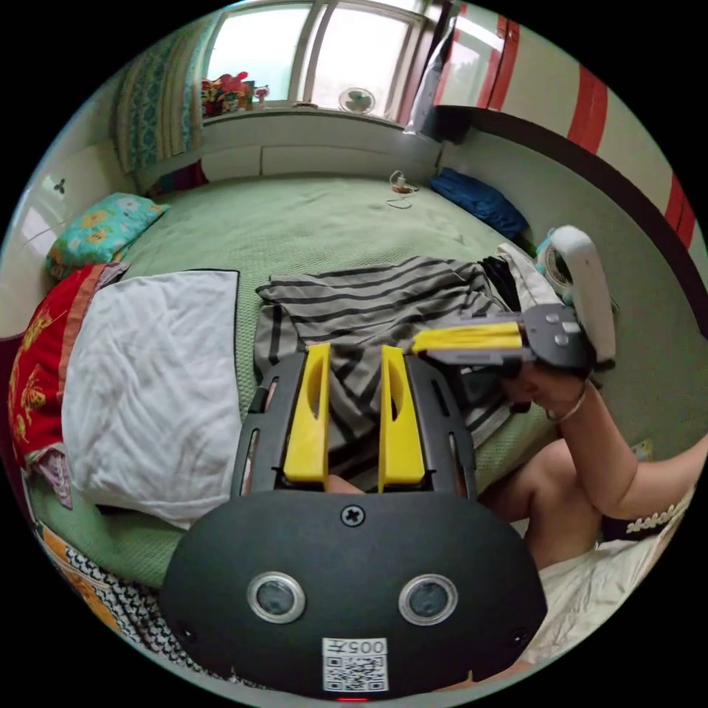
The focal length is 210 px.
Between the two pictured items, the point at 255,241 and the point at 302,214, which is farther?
the point at 302,214

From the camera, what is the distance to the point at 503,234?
2.834 feet

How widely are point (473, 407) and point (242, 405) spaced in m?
0.323

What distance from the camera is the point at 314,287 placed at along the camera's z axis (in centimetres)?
32.3

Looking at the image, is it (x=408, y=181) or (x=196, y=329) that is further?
(x=408, y=181)

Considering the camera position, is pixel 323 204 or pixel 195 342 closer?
pixel 195 342

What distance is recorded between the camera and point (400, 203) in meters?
0.778

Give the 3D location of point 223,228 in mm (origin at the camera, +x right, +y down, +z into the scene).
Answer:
(-386, -378, 459)

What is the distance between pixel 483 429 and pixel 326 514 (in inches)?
11.78

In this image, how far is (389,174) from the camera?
114.8cm

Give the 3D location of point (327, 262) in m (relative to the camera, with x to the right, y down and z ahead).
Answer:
(-0.061, -0.199, 0.406)

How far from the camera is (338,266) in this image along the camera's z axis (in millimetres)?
403

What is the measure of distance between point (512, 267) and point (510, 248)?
0.064 meters

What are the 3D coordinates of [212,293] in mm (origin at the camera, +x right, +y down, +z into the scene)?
(-233, -105, 279)

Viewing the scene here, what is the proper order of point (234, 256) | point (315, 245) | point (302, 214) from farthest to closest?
point (302, 214) → point (315, 245) → point (234, 256)

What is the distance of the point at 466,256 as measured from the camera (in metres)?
0.550

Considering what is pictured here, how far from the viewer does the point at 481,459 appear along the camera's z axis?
0.250 meters

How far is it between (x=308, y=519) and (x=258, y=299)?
0.349 meters

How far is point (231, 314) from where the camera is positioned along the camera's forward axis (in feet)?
0.921

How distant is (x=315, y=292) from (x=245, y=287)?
13.6 cm

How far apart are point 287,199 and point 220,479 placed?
2.883ft

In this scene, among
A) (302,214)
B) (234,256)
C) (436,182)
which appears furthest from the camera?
(436,182)

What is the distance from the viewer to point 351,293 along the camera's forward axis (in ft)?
1.106
